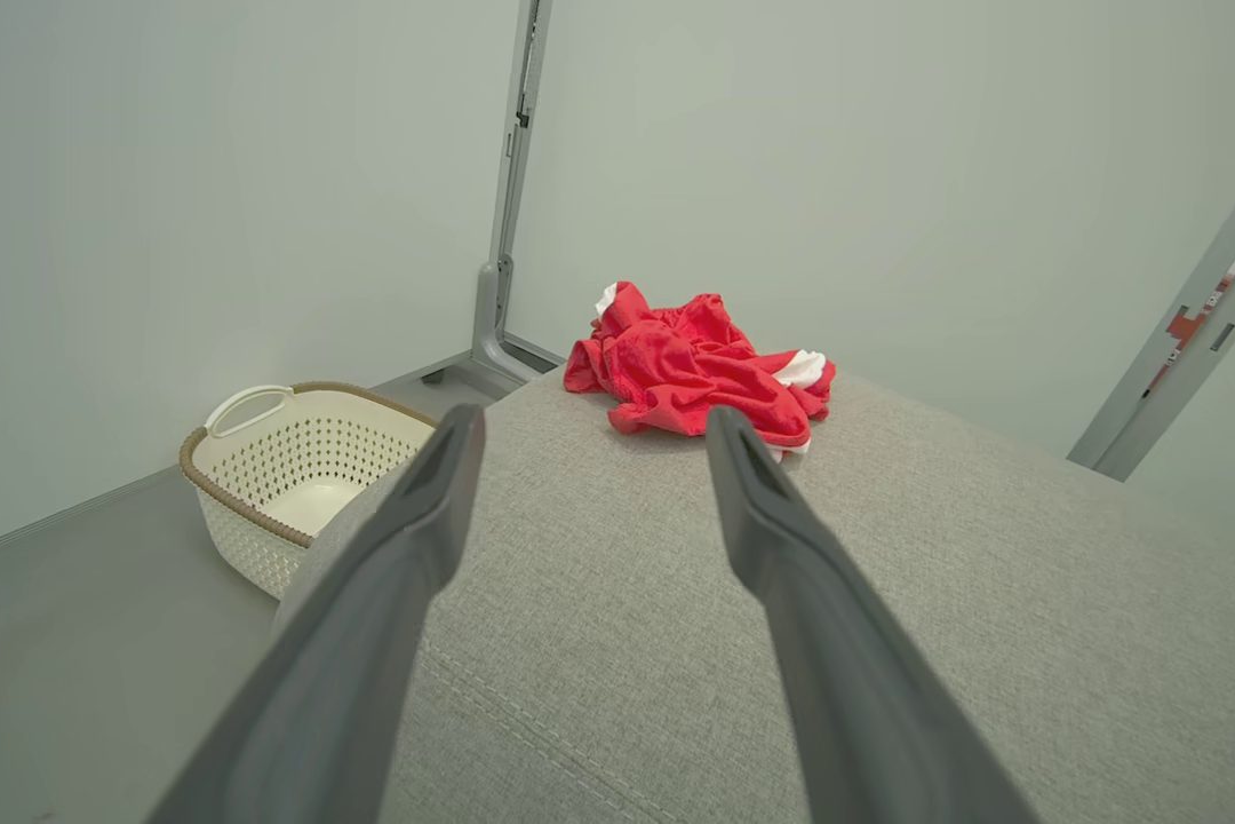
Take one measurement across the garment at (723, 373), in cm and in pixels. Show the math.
Real size ≈ 21.2 cm
Endpoints: (573, 347), (829, 392)
Size in pixels = √((829 − 573)² + (392 − 347)²) = 260 px
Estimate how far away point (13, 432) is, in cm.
48.8
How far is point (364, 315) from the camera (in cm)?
79.4
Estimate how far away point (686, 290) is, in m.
0.94
